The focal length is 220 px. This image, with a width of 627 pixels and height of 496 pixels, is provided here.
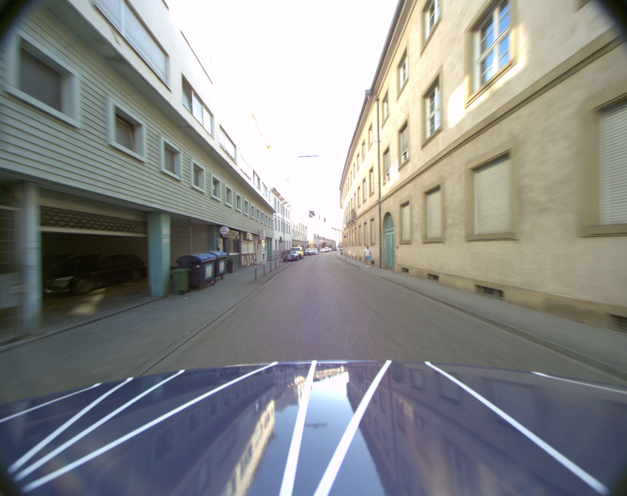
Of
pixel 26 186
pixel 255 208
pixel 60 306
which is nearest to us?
pixel 26 186

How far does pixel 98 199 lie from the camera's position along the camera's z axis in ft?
17.2

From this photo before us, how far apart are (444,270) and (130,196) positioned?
10.4 metres

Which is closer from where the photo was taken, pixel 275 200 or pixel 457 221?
pixel 457 221

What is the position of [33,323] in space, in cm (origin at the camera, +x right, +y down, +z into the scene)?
(-548, 142, 429)

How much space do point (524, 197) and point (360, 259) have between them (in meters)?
19.7

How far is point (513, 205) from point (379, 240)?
36.5 ft

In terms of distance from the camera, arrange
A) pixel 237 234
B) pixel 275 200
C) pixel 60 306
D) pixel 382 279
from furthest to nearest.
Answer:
pixel 275 200 > pixel 237 234 > pixel 382 279 > pixel 60 306

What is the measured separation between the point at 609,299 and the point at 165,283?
1125 cm

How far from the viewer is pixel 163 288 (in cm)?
793

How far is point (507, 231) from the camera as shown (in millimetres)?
5706

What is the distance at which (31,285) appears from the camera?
429 cm

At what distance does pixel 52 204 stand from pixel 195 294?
4843 millimetres

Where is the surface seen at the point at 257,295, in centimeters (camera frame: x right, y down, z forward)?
(-217, 170, 831)

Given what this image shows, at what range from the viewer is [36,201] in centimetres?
464

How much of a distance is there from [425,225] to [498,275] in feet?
13.8

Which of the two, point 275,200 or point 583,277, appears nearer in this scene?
point 583,277

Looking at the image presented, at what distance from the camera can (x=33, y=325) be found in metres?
4.30

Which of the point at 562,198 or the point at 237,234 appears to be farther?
the point at 237,234

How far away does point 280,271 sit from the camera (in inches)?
630

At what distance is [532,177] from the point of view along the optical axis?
487cm

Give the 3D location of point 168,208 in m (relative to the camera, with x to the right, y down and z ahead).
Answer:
(-5.19, -1.48, 7.82)

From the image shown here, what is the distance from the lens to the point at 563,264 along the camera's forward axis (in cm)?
433
